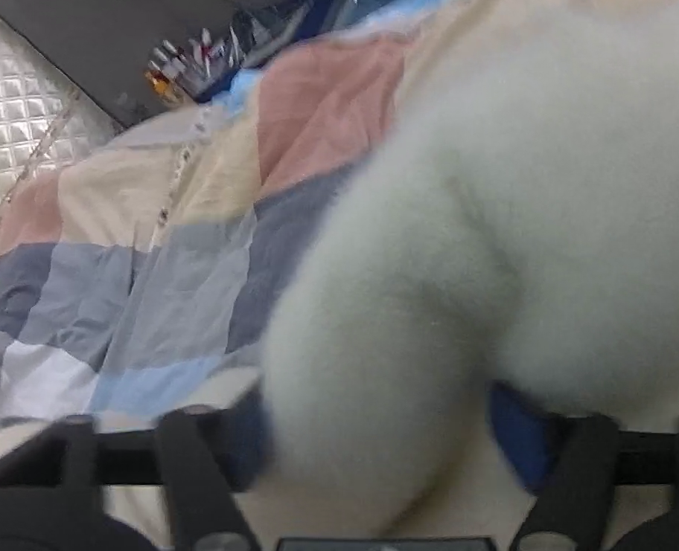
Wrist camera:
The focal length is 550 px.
(1) Work out which of the spot at pixel x=43, y=68 and the spot at pixel x=203, y=10 is closer to the camera. Tell me briefly.
Solution: It looks like the spot at pixel x=43, y=68 is nearer.
(2) What is the distance between the camera and the spot at pixel x=296, y=22 (meters)? Tell me briefly.
Solution: That's 1.032 meters.
(3) Where along the depth axis is the spot at pixel x=43, y=85, counting from the camera (meters)? Tell me briefly.
Solution: About 0.987 meters.
(4) 0.51 meters — is the spot at pixel x=146, y=75 closer than that to the camera?
Solution: no
(5) Checking: how far is the spot at pixel x=60, y=160 from my camera right now (meters)? Tell me briefly.
Solution: 0.984 meters or so.
(6) The spot at pixel x=257, y=16 — depth (meters)? Tell me briefly.
Solution: Around 1.182 meters.
(7) Give an estimate of the distance between the spot at pixel x=60, y=160 and the spot at pixel x=257, y=16. Answer in meters. Tell me briefly.
Solution: approx 0.558 meters
